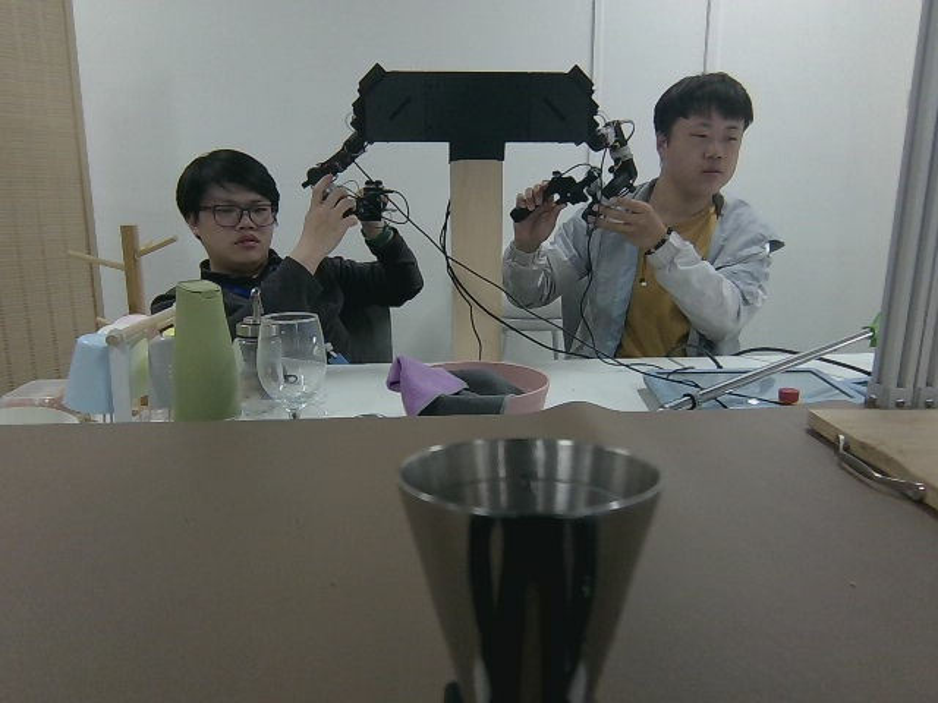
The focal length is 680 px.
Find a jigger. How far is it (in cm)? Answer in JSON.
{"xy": [529, 527], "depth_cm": 14.0}
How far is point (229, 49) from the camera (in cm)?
235.5
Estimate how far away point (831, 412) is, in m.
0.657
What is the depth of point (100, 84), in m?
2.346
